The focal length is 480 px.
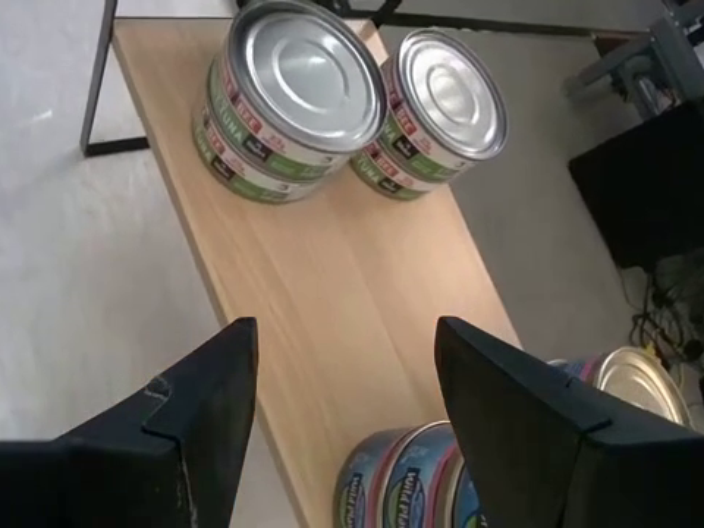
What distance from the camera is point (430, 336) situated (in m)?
0.304

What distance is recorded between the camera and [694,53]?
2277 millimetres

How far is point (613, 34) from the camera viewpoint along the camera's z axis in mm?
3254

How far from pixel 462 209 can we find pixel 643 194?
948mm

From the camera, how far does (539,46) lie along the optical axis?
265.9 cm

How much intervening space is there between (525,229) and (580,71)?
1342 millimetres

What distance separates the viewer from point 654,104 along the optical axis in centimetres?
258.6

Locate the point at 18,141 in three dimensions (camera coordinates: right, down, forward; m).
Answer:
(-0.250, -0.092, 0.335)

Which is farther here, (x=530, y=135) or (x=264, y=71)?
(x=530, y=135)

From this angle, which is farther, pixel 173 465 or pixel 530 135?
pixel 530 135

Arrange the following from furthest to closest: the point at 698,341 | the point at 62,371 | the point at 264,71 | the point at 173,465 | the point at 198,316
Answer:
the point at 698,341
the point at 198,316
the point at 62,371
the point at 264,71
the point at 173,465

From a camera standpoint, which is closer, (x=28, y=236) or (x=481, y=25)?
(x=28, y=236)

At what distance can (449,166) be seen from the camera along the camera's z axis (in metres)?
0.285

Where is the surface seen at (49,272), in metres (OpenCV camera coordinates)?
(-0.215, 0.006, 0.320)

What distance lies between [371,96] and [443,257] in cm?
12.9

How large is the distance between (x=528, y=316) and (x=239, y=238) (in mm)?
1853

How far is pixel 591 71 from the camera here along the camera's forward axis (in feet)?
8.870

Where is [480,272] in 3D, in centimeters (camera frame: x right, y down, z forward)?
(9.0, 0.6, 34.7)

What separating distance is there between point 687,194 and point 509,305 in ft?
3.180

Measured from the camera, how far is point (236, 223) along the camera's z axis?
0.827ft

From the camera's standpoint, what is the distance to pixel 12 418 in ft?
0.934

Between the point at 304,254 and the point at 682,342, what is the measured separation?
2.820m

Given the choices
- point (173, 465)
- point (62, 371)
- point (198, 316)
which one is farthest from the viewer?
point (198, 316)
